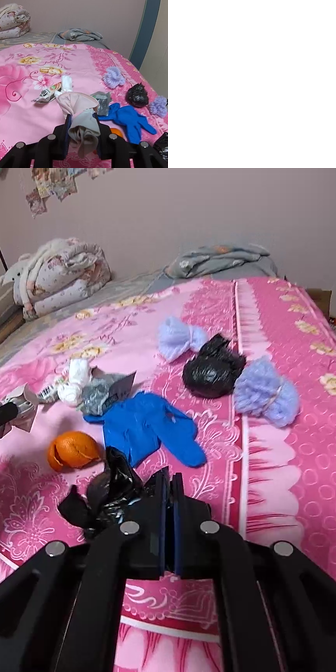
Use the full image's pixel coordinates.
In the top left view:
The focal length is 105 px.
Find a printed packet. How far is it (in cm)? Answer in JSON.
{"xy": [47, 93], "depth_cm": 24.0}
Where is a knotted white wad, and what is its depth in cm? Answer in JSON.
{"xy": [67, 82], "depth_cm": 26.3}
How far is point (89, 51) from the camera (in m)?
0.628
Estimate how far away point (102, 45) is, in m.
1.069
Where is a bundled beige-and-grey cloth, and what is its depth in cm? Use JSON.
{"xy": [79, 110], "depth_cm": 12.0}
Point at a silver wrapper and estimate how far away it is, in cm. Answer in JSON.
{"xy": [102, 102], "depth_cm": 22.8}
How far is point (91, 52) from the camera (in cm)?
61.1
